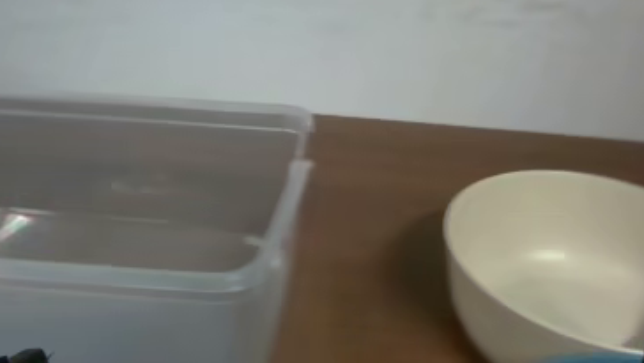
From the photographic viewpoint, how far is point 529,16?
0.58 metres

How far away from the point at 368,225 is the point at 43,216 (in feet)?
0.83

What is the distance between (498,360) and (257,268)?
0.465 feet

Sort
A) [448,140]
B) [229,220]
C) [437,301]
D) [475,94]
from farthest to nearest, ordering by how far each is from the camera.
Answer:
[475,94] → [448,140] → [229,220] → [437,301]

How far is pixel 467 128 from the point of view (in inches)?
23.81

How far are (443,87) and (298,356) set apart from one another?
391 millimetres

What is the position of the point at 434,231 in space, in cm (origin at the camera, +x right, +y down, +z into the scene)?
(8.6, 3.8, 43.9)

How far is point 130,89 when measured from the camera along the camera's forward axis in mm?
676

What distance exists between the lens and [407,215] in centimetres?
45.6

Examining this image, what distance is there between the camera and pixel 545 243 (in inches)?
15.72

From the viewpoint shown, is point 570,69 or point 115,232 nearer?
point 115,232

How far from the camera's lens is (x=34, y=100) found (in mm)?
410

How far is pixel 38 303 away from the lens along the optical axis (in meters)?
0.26

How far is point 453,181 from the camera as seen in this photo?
0.51 metres

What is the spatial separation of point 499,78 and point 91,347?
0.49 metres

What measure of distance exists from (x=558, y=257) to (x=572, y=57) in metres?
0.28

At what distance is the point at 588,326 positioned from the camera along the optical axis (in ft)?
1.16

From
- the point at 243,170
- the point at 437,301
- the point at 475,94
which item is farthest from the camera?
the point at 475,94

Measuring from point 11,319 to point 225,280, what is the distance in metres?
0.11

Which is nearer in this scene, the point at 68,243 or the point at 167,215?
the point at 68,243

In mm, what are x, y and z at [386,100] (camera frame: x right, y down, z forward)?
(73, -92, 643)

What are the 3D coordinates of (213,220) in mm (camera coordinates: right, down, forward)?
(-83, 30, 444)

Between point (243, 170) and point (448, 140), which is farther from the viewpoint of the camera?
point (448, 140)
